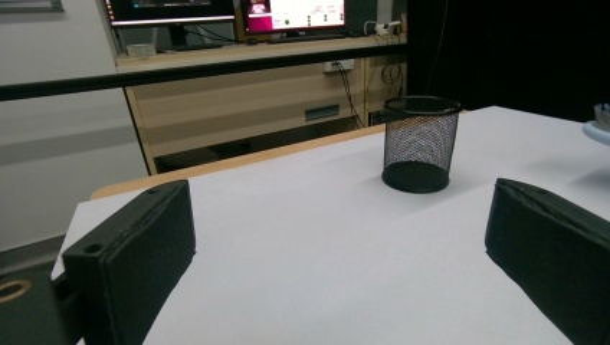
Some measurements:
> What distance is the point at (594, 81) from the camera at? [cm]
Approximately 109.2 cm.
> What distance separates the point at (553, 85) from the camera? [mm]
I'd say 1208 mm.
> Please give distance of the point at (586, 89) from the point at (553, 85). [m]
0.109 m
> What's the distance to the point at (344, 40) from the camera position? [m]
1.667 m.
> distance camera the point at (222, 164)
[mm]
About 547 mm.
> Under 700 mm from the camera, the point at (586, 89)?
no
